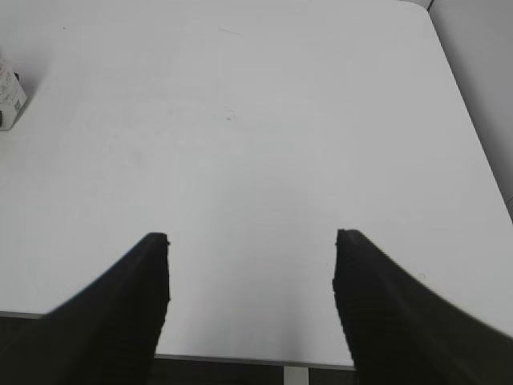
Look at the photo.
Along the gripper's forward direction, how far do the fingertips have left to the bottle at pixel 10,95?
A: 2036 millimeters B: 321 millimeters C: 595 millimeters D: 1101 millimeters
B
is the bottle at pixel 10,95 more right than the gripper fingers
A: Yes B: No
B
